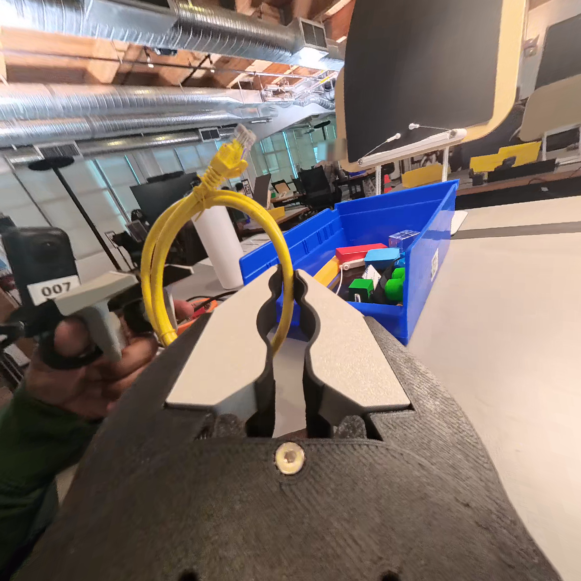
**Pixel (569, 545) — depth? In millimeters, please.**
108 mm from the camera.

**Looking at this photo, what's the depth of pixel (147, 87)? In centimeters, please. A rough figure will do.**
Somewhere near 410 cm.

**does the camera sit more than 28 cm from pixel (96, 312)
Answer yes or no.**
No

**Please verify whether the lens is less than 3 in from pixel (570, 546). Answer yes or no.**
No

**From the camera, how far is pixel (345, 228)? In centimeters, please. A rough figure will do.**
Close to 50 cm.

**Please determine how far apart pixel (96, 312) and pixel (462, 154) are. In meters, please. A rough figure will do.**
2.35 m

